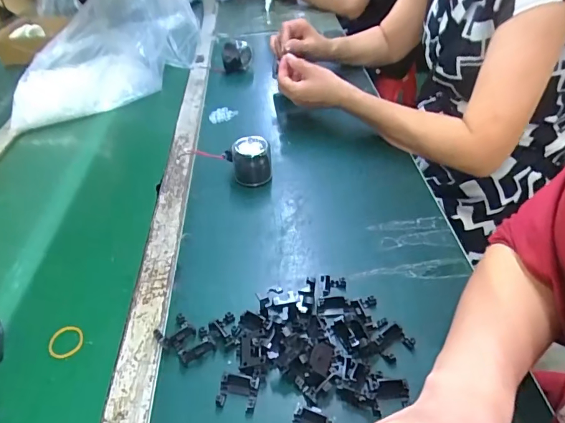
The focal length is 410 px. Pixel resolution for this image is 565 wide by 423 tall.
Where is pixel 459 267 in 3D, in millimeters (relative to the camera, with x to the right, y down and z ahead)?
(205, 66, 493)

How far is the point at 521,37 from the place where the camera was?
0.560 metres

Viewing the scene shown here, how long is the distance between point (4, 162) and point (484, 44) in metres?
0.800

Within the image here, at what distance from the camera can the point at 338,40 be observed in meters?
0.857

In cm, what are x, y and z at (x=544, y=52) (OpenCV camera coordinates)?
(33.9, -20.7, 55.5)

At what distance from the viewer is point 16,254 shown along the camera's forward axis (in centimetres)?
51.3

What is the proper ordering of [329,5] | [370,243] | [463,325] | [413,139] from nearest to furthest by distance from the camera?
[463,325] → [370,243] → [413,139] → [329,5]

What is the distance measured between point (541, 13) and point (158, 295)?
594mm

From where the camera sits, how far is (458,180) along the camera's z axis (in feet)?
2.654

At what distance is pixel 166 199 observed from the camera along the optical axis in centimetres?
58.8

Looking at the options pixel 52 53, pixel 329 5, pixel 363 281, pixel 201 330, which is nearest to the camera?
pixel 201 330

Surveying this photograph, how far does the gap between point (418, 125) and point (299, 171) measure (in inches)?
7.77

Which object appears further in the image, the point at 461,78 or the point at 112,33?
the point at 112,33

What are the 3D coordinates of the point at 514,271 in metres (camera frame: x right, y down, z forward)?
(0.215, 0.056, 0.396)

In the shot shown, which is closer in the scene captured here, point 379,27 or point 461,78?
point 461,78

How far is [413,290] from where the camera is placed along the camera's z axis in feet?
1.553

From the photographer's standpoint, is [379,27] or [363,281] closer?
[363,281]

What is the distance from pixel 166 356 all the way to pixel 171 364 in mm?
11

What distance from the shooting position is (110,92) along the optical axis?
81.8 centimetres

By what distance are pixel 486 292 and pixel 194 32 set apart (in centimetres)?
73.7

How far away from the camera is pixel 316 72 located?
0.690 meters

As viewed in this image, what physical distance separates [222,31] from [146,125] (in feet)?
1.379

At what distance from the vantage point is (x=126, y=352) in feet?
1.336
